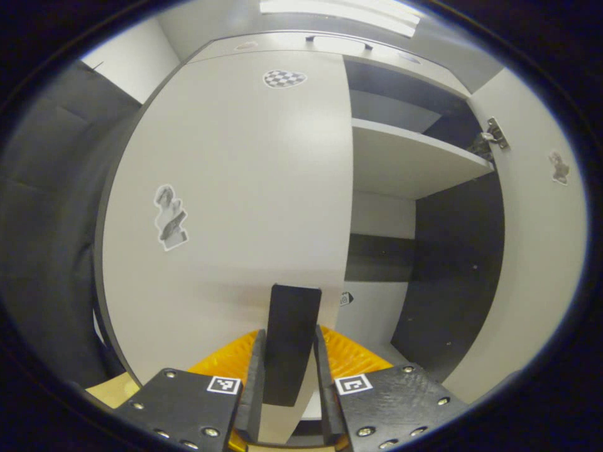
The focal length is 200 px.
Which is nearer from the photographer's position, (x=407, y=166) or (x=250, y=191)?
(x=250, y=191)

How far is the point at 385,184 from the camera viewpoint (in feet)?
1.226

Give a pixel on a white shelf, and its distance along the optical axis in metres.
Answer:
(407,159), 0.253 metres

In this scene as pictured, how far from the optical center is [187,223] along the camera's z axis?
0.150 meters

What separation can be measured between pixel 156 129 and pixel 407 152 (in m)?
0.317

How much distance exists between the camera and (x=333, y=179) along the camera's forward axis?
15.7 centimetres

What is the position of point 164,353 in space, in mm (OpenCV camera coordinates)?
(-144, 157, 135)

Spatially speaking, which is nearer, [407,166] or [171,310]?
[171,310]

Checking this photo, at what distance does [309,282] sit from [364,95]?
1.559ft

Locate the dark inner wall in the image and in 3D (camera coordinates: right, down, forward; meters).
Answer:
(452, 270), at (0.289, 0.092, 0.292)

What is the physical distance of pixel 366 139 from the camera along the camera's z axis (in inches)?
8.61

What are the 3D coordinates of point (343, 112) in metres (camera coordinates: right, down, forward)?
(0.043, -0.126, 0.163)

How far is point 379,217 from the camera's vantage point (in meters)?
0.442

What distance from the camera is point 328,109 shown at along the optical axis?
163mm

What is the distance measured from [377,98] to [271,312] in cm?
51.5

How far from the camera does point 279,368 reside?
0.108 m

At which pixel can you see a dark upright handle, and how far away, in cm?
(294, 307), 11.4 cm

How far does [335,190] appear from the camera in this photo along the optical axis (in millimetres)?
156

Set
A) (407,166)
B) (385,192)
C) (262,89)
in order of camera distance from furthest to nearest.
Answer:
(385,192)
(407,166)
(262,89)

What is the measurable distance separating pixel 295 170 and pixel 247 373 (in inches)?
6.36
